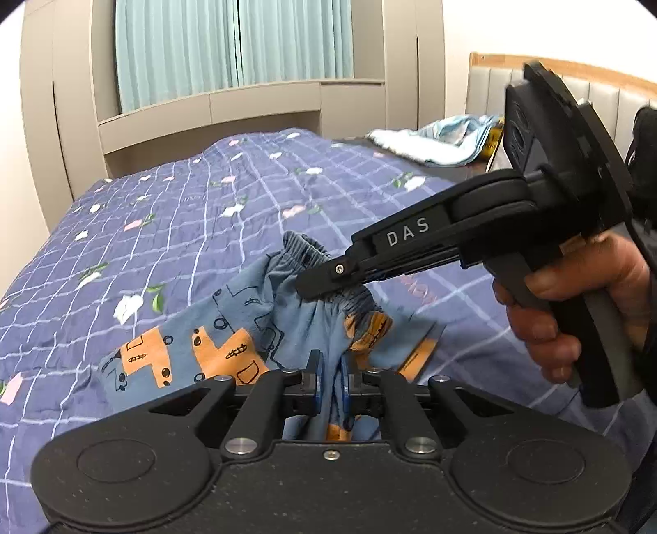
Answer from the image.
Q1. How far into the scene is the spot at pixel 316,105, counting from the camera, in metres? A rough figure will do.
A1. 1.68 metres

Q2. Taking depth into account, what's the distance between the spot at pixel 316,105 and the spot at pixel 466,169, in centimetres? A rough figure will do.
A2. 121 centimetres

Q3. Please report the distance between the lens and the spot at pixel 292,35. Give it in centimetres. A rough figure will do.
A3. 169 centimetres

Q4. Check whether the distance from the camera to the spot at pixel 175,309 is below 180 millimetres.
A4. no

